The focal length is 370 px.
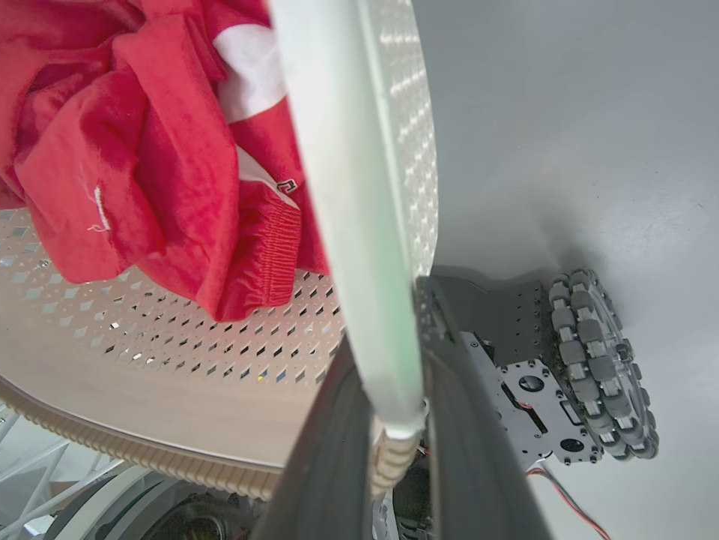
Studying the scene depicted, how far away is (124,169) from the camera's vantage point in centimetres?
19.4

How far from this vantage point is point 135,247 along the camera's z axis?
20.7 centimetres

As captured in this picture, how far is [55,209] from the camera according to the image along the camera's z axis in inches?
8.14

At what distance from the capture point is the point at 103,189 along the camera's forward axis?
19.6 centimetres

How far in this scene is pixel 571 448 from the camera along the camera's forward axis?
1.116ft

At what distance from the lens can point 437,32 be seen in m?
0.326

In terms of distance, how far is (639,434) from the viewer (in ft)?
0.877

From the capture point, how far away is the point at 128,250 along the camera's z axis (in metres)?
0.208
